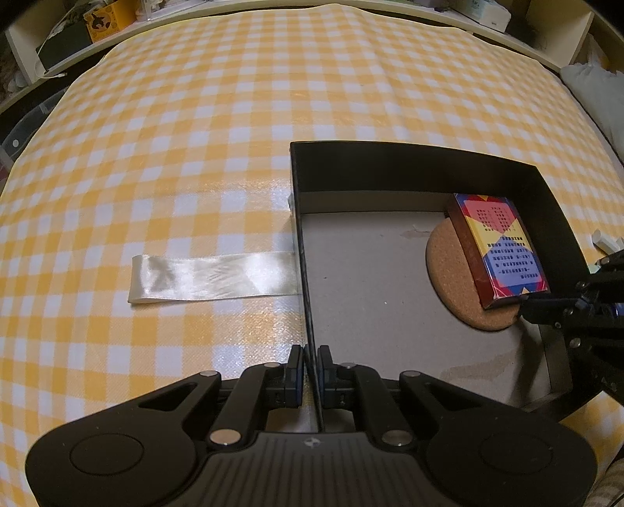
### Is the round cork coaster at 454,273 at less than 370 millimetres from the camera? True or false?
true

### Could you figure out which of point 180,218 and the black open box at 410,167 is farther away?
point 180,218

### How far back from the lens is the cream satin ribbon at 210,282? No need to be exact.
182 millimetres

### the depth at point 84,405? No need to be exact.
141 millimetres

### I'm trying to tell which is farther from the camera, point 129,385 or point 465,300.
point 465,300

